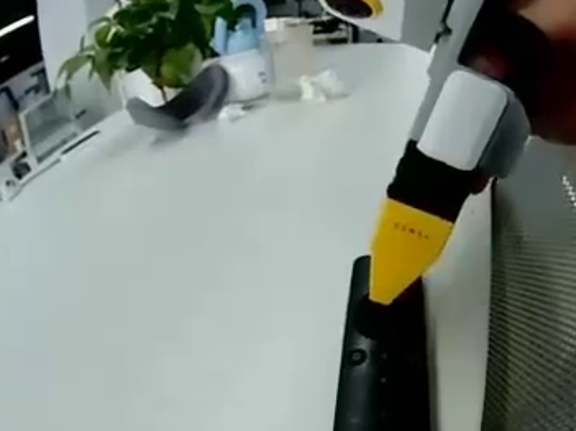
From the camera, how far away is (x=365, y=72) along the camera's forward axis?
697 millimetres

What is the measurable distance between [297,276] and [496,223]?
150 mm

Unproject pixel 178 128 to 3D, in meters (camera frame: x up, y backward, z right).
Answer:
(0.141, -0.521, -0.178)

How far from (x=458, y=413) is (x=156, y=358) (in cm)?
16.0

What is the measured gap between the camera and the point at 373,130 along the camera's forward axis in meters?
0.383

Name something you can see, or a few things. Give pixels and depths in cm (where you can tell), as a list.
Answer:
- plant (163, 25)
- black remote control (376, 412): 9.9 cm
- white counter (138, 299): 22.2 cm

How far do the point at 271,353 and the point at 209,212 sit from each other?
160 millimetres

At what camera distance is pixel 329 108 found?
0.482m

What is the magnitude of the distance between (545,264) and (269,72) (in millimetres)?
510

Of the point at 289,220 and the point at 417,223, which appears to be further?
the point at 289,220

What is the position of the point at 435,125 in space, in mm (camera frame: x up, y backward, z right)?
(29, -97, 43)

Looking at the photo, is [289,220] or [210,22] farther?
[210,22]

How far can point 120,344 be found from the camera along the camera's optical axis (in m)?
0.190

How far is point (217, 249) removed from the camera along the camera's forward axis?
245mm

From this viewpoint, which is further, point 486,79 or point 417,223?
point 417,223

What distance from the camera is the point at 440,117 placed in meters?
0.096

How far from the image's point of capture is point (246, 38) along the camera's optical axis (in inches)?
21.61

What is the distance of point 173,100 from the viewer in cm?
58.4
